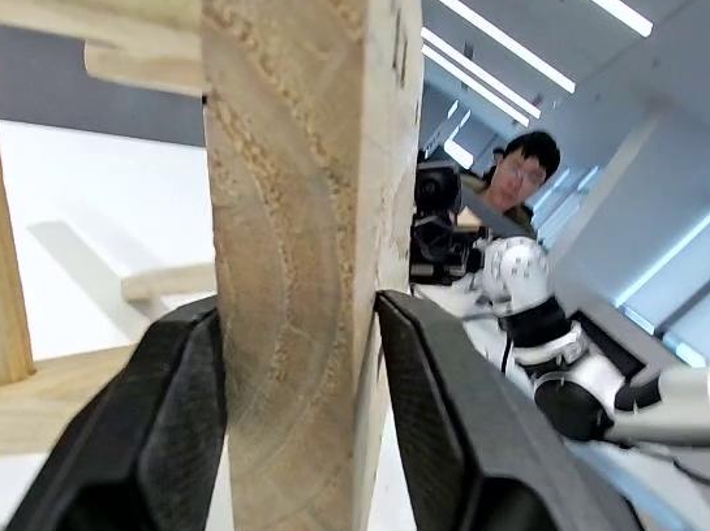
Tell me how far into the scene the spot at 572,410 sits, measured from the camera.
approximately 41.3 centimeters
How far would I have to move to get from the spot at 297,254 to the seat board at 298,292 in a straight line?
approximately 0.7 centimeters
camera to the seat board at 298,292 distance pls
approximately 7.5 centimeters
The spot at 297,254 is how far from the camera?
approximately 7.4 centimeters
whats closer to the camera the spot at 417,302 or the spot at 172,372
the spot at 172,372
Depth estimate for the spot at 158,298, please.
approximately 34.6 centimeters
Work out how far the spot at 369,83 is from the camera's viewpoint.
approximately 7.1 centimeters
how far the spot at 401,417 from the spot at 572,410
approximately 41.9 centimeters
